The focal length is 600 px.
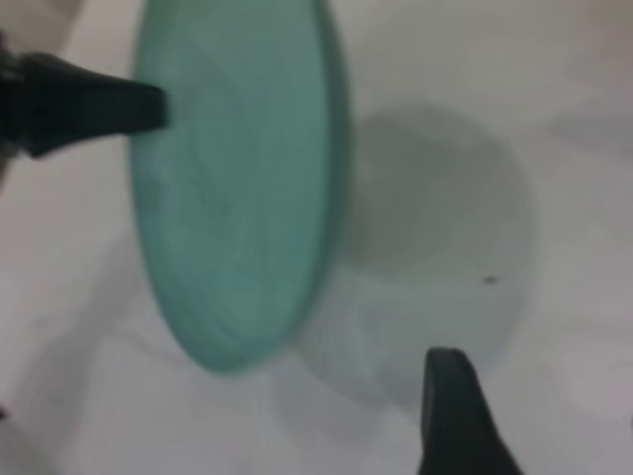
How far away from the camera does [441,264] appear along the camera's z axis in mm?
357

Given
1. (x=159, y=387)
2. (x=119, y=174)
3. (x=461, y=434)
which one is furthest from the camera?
(x=119, y=174)

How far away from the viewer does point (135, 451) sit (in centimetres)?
46.4

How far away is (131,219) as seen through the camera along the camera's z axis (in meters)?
0.570

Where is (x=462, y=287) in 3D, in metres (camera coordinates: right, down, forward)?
(0.086, 0.026, 0.344)

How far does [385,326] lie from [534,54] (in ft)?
0.612

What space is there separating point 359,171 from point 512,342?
160 mm

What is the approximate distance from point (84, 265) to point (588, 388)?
0.469m

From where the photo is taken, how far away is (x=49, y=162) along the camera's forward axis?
0.708 meters

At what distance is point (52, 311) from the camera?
60.2cm

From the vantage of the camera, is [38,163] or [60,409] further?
[38,163]

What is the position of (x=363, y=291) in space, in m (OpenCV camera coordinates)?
(0.033, 0.031, 0.384)

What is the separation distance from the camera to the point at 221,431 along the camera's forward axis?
0.419 meters

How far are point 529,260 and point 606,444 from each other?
98 millimetres

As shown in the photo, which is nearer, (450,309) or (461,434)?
(461,434)

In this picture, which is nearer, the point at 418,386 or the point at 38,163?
the point at 418,386

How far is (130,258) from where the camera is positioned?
55.0 cm

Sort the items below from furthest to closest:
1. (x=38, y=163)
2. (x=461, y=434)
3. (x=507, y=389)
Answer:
(x=38, y=163) > (x=507, y=389) > (x=461, y=434)

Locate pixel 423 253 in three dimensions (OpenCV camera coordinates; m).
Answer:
(0.069, 0.007, 0.366)

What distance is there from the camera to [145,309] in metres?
0.513

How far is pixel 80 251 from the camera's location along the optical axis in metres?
0.606

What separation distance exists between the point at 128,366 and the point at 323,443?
21.1 cm

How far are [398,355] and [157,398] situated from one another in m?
0.211
